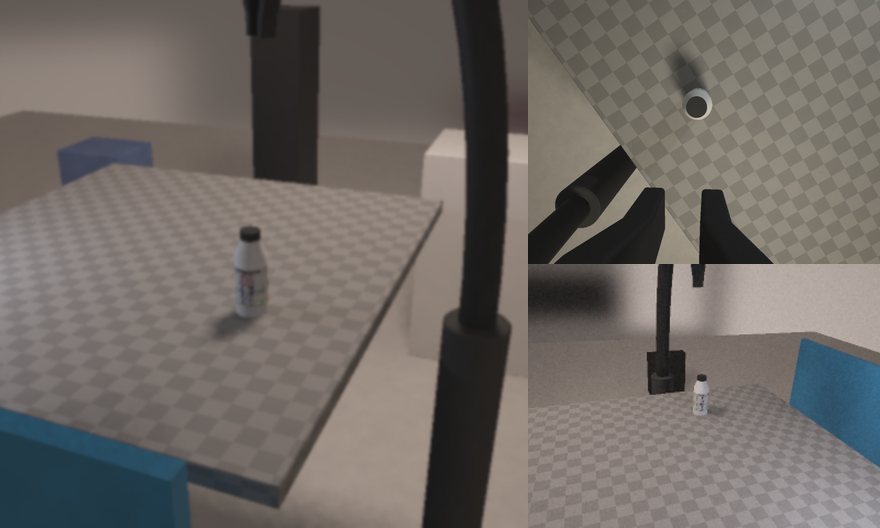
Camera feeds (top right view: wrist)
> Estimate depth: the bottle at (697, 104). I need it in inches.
Around 14.6 in
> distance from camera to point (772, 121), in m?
Around 0.502 m
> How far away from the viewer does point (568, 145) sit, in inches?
Around 55.2 in
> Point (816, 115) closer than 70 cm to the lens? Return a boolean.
True
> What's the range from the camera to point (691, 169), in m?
Around 0.520 m
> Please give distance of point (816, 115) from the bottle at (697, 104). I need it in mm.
Around 261 mm
